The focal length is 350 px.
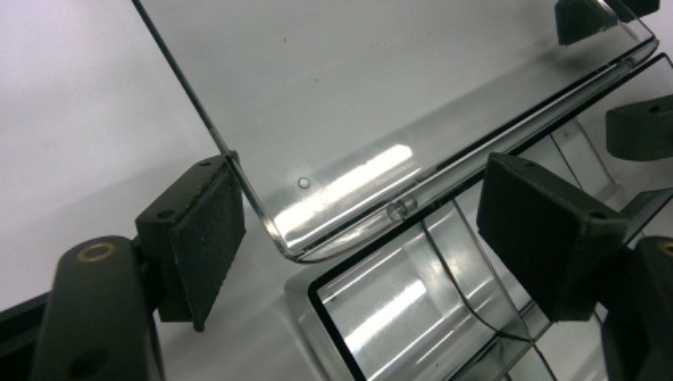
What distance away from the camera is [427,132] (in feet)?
0.501

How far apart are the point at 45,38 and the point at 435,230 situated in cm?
15.2

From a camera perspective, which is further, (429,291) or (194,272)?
(429,291)

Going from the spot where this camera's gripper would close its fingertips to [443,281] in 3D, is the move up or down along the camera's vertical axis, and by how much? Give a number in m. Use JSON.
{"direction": "down", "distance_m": 0.034}

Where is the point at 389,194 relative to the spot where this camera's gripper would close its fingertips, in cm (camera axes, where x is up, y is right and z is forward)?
(0.0, 1.1, 2.6)

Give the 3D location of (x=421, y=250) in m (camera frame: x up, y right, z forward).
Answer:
(-0.024, 0.034, 0.137)

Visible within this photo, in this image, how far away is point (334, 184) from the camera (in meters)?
0.132

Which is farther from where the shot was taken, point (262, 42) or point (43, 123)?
point (262, 42)

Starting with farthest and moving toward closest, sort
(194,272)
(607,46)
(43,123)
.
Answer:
(607,46) > (43,123) > (194,272)

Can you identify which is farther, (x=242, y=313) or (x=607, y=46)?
(x=607, y=46)

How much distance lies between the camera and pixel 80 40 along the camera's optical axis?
0.113 meters

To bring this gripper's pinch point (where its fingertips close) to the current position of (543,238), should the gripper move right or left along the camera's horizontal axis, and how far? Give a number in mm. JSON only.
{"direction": "right", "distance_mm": 29}

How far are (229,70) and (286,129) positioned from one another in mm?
30

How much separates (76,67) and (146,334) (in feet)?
0.342

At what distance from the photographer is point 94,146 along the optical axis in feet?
0.354

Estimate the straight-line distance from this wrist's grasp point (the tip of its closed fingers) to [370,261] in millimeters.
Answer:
30

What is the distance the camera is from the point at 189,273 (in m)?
0.071

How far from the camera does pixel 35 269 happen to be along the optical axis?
97 mm

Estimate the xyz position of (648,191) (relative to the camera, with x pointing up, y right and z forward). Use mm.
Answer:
(0, 158, 173)

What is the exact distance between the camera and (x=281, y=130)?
0.130 metres

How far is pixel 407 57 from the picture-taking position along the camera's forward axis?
0.519 ft

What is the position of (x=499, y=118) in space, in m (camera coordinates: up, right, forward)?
(0.036, 0.080, 0.170)

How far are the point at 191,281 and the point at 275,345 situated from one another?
0.053 metres

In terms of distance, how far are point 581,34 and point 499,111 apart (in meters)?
0.061

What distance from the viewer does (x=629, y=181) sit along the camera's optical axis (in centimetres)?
18.9

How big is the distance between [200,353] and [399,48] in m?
0.145

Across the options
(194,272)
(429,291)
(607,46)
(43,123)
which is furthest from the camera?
(607,46)
